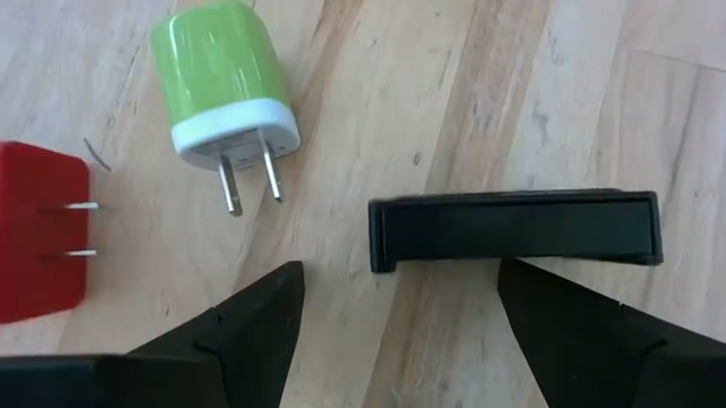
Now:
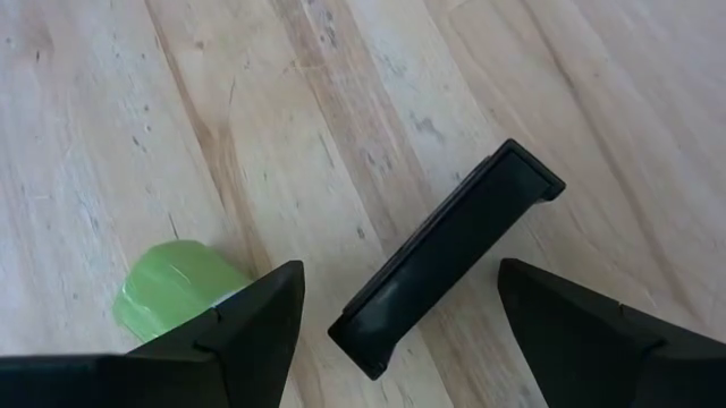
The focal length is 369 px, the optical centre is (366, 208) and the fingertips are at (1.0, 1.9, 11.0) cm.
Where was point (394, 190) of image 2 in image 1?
[473, 148]
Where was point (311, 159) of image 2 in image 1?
[426, 63]
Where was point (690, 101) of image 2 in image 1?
out of view
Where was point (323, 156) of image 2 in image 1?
[438, 70]
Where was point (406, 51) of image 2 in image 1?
[574, 49]
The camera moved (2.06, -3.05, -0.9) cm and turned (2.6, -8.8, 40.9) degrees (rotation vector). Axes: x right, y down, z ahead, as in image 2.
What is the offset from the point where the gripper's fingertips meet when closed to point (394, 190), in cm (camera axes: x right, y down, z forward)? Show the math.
Match in image 1: (473, 148)
Lens distortion: small
Without the rotation = (473, 148) rotated by (-2.6, 8.8, -40.9) degrees = (468, 84)
Disparity in y = 84 - 190 = -106 px
Pixels from centre = 84 - 208 = -124 px
Depth = (focal length * move down - pixels from centre * move ahead) / disparity = (369 * (-3.05) - (-124) * (-0.9)) / (-106) = (-1125.45 - 111.6) / (-106) = -1237.05 / (-106) = 11.7 cm
Right of the camera = (x - centre x) * depth / focal length = (394 - 366) * 11.7 / 369 = 0.9 cm
Down from the camera = (y - centre y) * depth / focal length = (190 - 208) * 11.7 / 369 = -0.6 cm
From the fingertips = (right, down, depth) - fingertips = (0.9, -0.6, 11.7) - (1.0, 1.9, 11.0) = (-0.1, -2.5, 0.7) cm
Between the fingers? no
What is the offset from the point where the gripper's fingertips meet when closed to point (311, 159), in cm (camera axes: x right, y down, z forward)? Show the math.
Match in image 1: (426, 63)
Lens distortion: small
Without the rotation = (426, 63) rotated by (-2.6, 8.8, -40.9) degrees = (374, 56)
Disparity in y = 56 - 159 = -103 px
Pixels from centre = 56 - 208 = -152 px
Depth = (focal length * move down - pixels from centre * move ahead) / disparity = (369 * (-3.05) - (-152) * (-0.9)) / (-103) = (-1125.45 - 136.8) / (-103) = -1262.25 / (-103) = 12.3 cm
Right of the camera = (x - centre x) * depth / focal length = (311 - 366) * 12.3 / 369 = -1.8 cm
Down from the camera = (y - centre y) * depth / focal length = (159 - 208) * 12.3 / 369 = -1.6 cm
From the fingertips = (right, down, depth) - fingertips = (-1.8, -1.6, 12.3) - (1.0, 1.9, 11.0) = (-2.8, -3.5, 1.3) cm
Between the fingers? no
